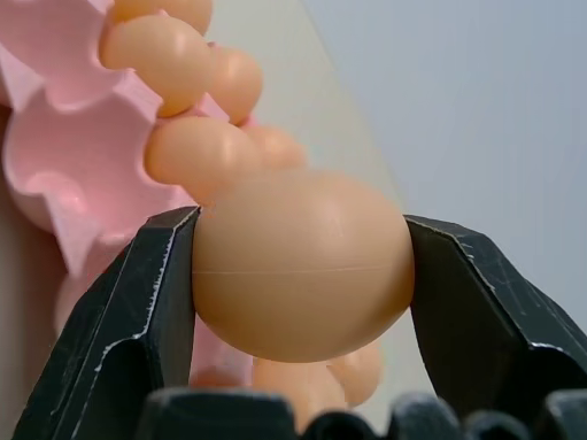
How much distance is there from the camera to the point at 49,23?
146 mm

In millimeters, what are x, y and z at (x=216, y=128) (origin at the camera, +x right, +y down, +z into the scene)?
(-28, -34, 163)

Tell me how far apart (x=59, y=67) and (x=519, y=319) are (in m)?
0.154

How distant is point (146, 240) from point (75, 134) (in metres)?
0.080

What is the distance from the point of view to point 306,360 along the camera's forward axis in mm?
91

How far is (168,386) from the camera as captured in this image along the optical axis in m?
0.066

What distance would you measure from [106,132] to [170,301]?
92mm

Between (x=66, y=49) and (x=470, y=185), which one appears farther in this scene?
(x=470, y=185)

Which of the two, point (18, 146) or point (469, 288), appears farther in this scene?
point (18, 146)

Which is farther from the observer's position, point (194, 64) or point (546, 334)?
point (194, 64)

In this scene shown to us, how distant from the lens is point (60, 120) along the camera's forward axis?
13.3cm

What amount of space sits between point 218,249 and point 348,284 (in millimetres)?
25

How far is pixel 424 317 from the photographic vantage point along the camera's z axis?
0.091 metres

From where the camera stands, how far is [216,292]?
0.087 metres

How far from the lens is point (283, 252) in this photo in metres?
0.084

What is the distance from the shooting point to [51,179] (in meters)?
0.125

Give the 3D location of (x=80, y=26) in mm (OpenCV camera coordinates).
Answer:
(-75, -68, 152)

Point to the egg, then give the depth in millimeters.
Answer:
(302, 264), 84 millimeters
